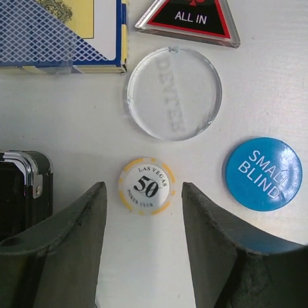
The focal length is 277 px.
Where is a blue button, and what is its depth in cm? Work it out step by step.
Position in the image: (262, 172)
Opposite edges: (236, 147), (290, 200)
Size in pixels = sqrt((290 - 236)^2 + (200 - 147)^2) = 76 px
Real size: about 5.1 cm
Distance = focal length * real size / size in pixels = 277 * 5.1 / 76 = 18.6 cm
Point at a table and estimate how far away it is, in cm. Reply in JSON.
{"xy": [2, 109], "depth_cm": 20.4}
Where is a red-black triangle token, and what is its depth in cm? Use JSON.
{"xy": [188, 19], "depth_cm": 18.2}
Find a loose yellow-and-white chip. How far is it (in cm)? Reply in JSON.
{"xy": [146, 186], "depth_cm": 19.7}
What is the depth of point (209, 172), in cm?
19.3
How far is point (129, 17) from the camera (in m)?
0.19
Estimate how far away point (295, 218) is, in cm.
19.0
